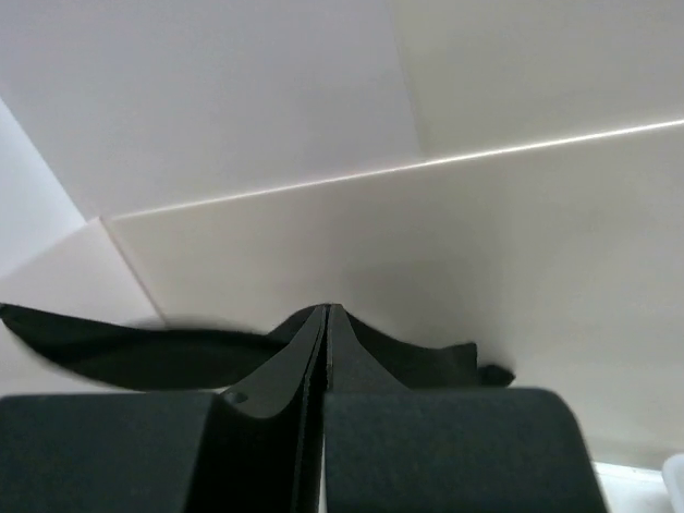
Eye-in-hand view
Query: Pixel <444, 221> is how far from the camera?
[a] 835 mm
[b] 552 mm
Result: [b]
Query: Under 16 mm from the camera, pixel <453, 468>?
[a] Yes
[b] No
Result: [b]
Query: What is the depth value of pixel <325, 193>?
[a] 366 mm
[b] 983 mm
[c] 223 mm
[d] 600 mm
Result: [d]
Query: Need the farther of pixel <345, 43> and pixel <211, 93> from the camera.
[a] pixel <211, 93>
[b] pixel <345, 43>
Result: [a]
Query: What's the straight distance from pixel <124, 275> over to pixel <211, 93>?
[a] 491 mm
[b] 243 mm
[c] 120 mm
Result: [a]
